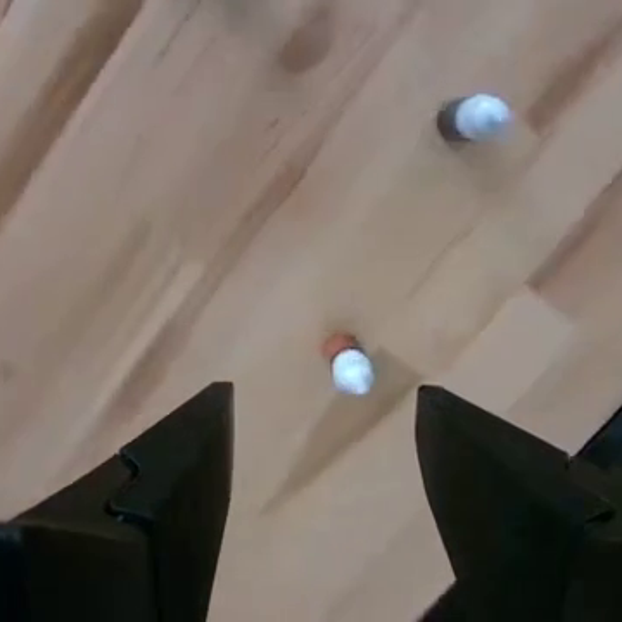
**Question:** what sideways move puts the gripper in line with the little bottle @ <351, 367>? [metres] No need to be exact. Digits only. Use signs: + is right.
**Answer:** 0.02

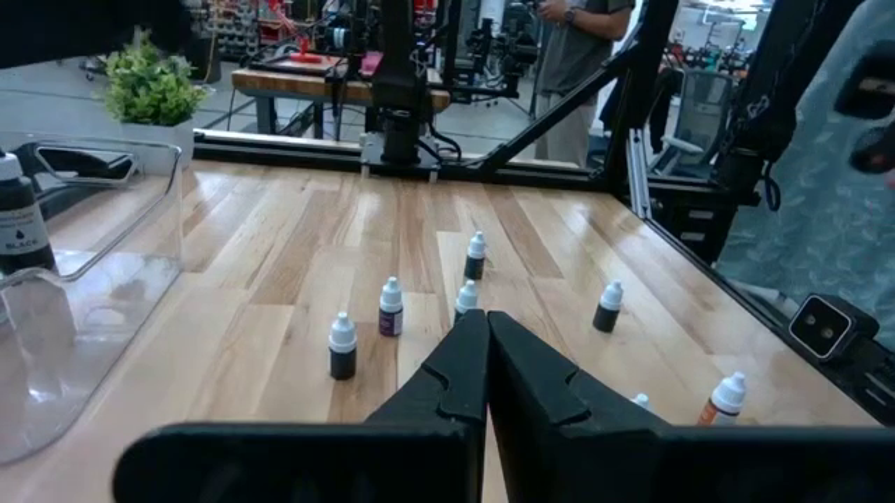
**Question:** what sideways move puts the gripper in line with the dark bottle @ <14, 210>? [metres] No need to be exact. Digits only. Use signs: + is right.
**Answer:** -0.35

